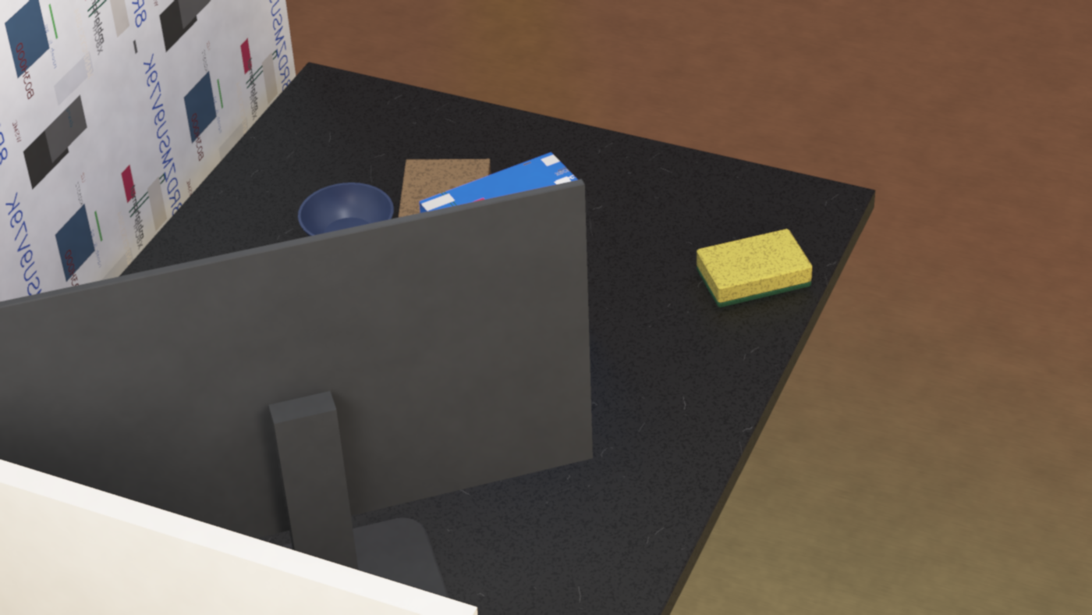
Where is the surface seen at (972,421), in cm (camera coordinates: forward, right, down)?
(312.6, 62.3, 16.6)

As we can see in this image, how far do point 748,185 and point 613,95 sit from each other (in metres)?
1.275

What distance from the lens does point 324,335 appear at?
6.007 feet

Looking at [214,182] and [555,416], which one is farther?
[214,182]

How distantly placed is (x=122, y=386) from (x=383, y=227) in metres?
0.260

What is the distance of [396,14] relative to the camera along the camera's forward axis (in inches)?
157.24

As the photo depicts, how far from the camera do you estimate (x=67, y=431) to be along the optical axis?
181.5cm

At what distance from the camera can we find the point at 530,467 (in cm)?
200.7

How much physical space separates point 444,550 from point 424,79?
1848mm

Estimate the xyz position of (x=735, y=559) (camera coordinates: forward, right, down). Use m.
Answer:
(2.937, 0.261, 0.347)

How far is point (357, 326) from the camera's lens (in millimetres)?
1835

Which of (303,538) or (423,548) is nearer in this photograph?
(303,538)

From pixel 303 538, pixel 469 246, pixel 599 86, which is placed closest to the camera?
pixel 469 246

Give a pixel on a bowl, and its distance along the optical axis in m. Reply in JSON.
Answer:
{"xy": [344, 207], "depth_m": 2.500}

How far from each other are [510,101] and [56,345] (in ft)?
6.837

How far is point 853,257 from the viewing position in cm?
341.5

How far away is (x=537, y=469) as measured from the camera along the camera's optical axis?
201.1 cm

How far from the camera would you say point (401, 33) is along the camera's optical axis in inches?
155.36
